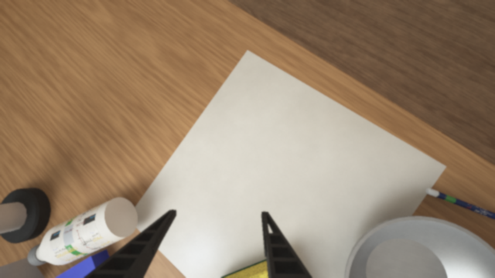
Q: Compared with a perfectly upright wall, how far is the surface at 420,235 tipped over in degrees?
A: 51 deg
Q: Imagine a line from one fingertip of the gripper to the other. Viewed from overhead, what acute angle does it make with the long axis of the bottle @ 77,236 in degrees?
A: 25 deg
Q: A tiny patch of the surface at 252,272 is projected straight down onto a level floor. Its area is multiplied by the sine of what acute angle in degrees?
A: 1 deg
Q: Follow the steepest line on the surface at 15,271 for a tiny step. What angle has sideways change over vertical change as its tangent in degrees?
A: 0 deg
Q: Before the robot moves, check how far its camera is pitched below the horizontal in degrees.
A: 77 deg
